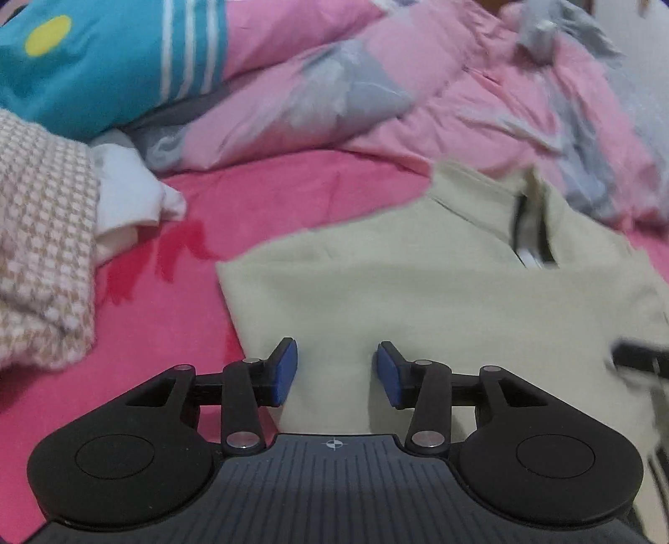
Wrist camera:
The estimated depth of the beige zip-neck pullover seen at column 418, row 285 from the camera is 18.2 cm.
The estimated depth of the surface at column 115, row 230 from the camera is 19.4 cm.
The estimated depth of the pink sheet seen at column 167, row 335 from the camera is 15.8 cm.
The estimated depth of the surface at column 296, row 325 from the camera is 15.6 cm.
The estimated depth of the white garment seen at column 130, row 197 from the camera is 20.9 cm.
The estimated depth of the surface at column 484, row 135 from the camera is 33.3 cm.
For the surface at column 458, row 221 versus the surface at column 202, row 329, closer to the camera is the surface at column 202, row 329.
